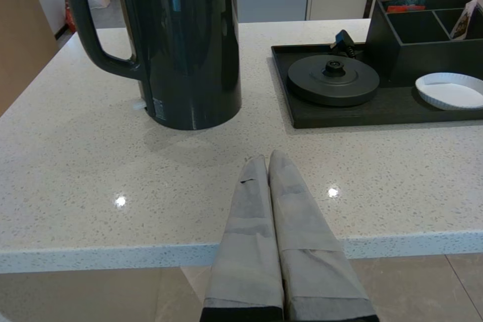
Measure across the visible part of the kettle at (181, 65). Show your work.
Real size ≈ 17.0 cm
Edge pixels: (95, 65), (239, 65)
Size in the image = 239 − 95 = 144 px
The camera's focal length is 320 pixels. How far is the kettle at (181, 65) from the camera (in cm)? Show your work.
Depth = focal length × real size ÷ size in the image = 320 × 17.0 ÷ 144 = 37.8 cm
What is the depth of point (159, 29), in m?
0.34
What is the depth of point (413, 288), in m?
1.17
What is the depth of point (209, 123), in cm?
42.5
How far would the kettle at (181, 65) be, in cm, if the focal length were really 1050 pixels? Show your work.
Depth = focal length × real size ÷ size in the image = 1050 × 17.0 ÷ 144 = 124.0 cm
